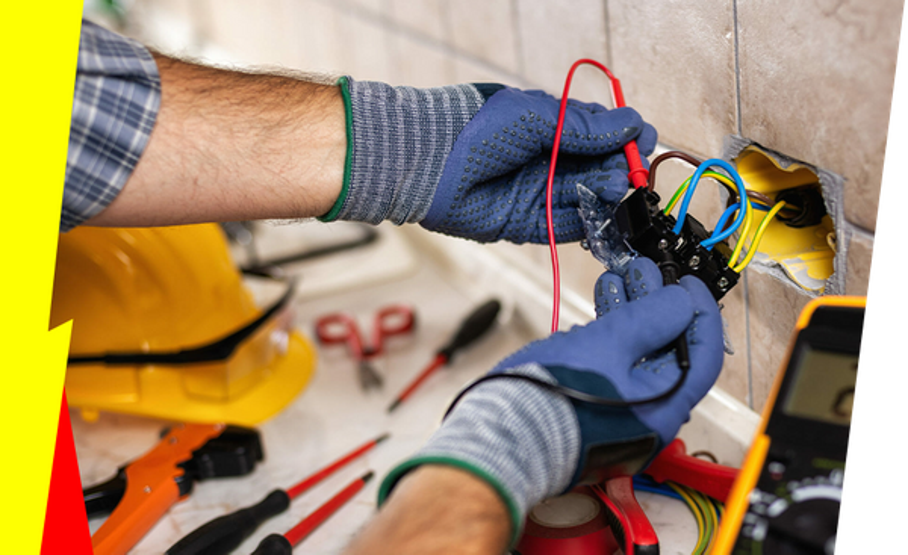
Input: I need the width of the yellow hard hat at (171, 327). [cm]
Output: 24.2 cm.
Input: The gray knitted glove cuff at (507, 442) — how wide is it in reality? [cm]
Output: 8.9 cm.
Input: Test: the blue work glove at (589, 365) width greater than 6 cm? Return a boolean.
Output: True
Input: dist the yellow hard hat at (171, 327) to the red test lead cable at (633, 171)? [cm]
Output: 47.7 cm.
Input: Which sits closer to the camera, the plaid shirt sleeve at (106, 120) or the yellow hard hat at (171, 327), in this frame?
Output: The plaid shirt sleeve.
Input: real length of the blue work glove at (589, 365)? [cm]
Output: 21.8 cm.
